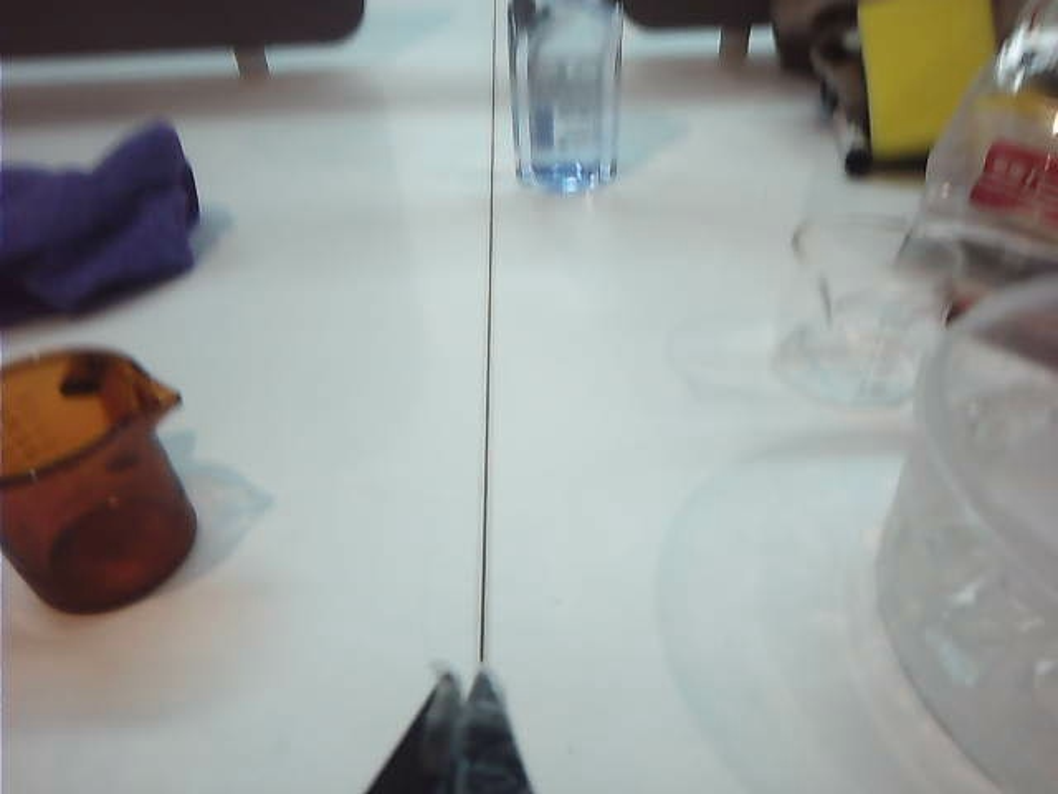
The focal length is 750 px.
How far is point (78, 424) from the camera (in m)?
0.23
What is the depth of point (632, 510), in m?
0.25
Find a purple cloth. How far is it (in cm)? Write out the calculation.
Position in the image: (86, 239)
Edge pixels: (74, 170), (109, 296)
Size in pixels = sqrt((109 - 74)^2 + (296 - 170)^2) = 131 px
True size: about 6.0 cm
Depth = focal length * true size / size in pixels = 750 * 6.0 / 131 = 34.4 cm
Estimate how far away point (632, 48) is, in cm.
65.4
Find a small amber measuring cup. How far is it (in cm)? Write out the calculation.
Position in the image: (96, 513)
Edge pixels: (98, 349), (98, 609)
Size in pixels = 609 - 349 = 260 px
True size: about 7.8 cm
Depth = focal length * true size / size in pixels = 750 * 7.8 / 260 = 22.5 cm
